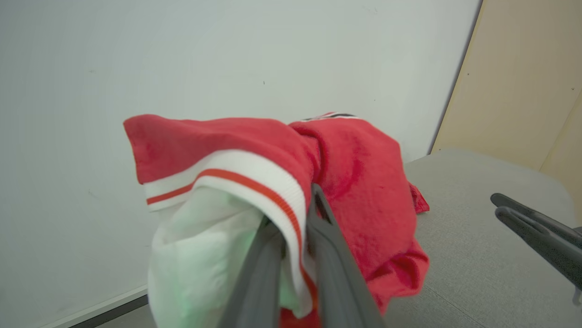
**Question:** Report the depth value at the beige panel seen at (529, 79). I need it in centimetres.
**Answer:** 105.5

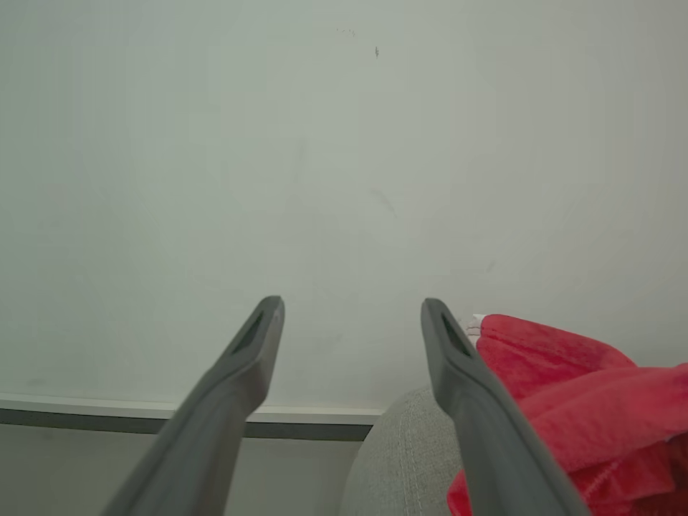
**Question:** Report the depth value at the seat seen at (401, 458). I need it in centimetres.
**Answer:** 22.7

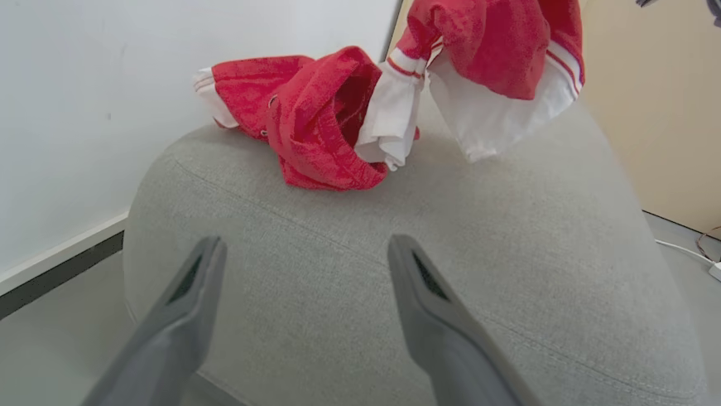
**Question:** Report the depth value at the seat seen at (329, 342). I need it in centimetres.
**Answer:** 33.0

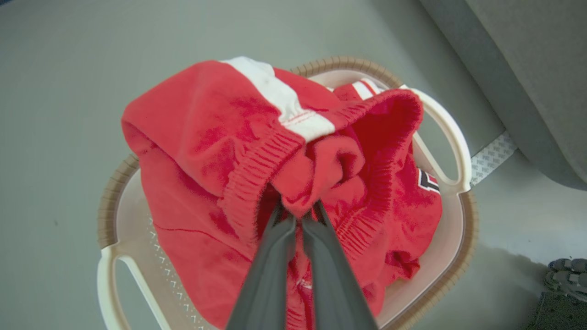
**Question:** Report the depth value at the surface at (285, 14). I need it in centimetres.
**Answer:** 37.2

